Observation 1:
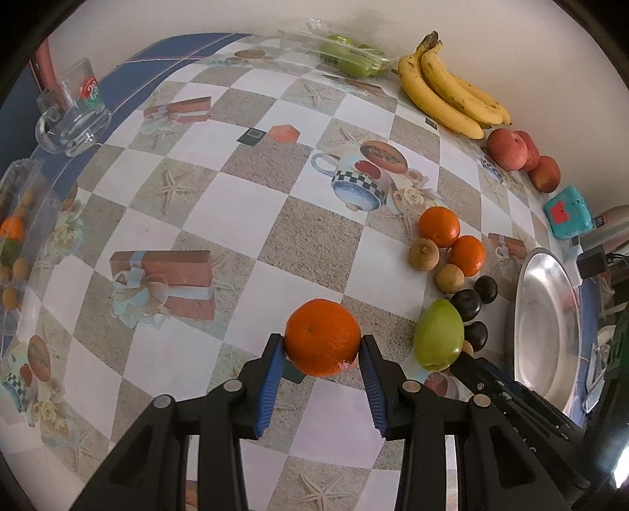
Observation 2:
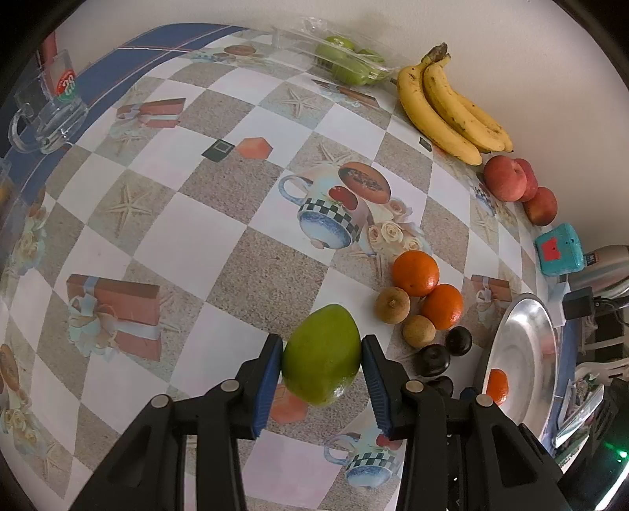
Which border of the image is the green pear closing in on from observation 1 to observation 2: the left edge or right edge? Left edge
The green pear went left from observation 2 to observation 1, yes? No
